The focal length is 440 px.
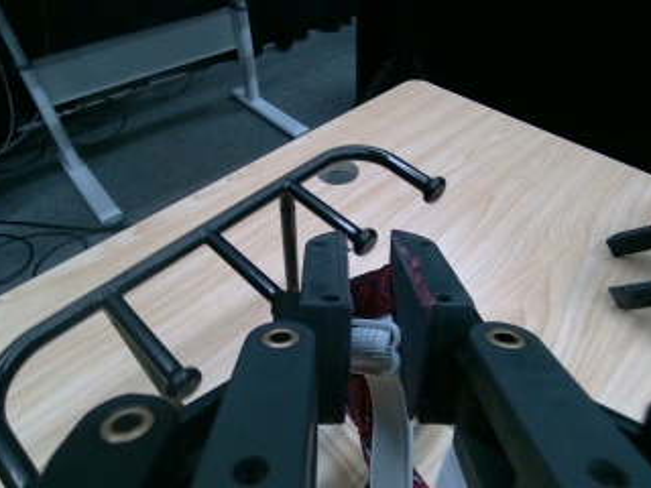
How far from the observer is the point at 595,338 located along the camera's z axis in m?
0.36

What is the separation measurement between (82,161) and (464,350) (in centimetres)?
169.2

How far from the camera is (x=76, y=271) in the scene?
0.41m

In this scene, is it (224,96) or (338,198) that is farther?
(224,96)

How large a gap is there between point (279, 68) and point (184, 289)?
1955 millimetres

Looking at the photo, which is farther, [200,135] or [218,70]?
[218,70]

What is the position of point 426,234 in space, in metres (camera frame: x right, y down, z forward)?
(0.101, -0.009, 0.442)

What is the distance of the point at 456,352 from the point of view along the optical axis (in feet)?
0.26

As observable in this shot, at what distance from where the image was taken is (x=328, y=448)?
29.4 centimetres

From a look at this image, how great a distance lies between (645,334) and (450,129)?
1.062ft

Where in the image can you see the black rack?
(228, 228)

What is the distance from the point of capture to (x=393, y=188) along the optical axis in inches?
19.42

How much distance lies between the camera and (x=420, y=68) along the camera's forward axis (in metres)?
1.50

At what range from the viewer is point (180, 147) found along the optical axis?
1.67m

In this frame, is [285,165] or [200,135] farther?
[200,135]

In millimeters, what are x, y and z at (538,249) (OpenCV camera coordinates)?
(206, 5, 427)

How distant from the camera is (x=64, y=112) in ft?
5.94

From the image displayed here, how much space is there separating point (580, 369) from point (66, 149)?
5.176 feet
